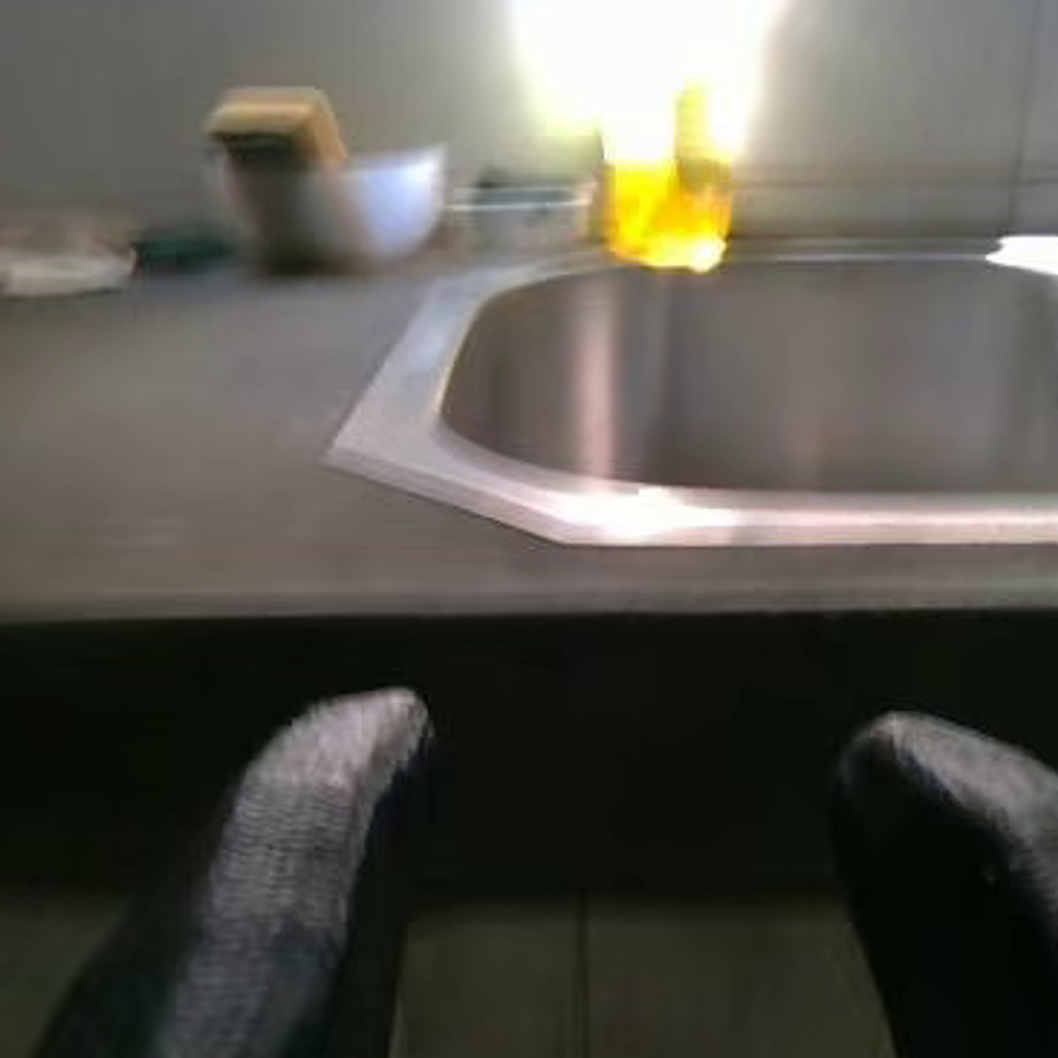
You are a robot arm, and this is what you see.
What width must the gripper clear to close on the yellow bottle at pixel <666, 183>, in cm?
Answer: 7.5
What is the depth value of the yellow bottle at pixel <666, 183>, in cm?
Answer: 69.6
